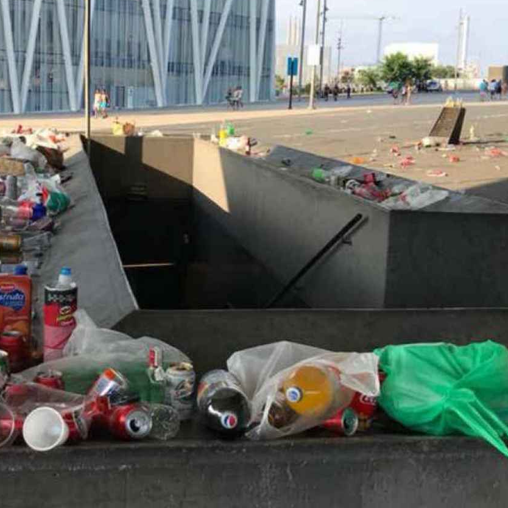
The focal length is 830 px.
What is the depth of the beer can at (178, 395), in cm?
272.5
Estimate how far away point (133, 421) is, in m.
2.492
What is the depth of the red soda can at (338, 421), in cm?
257.8
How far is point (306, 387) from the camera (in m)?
2.609
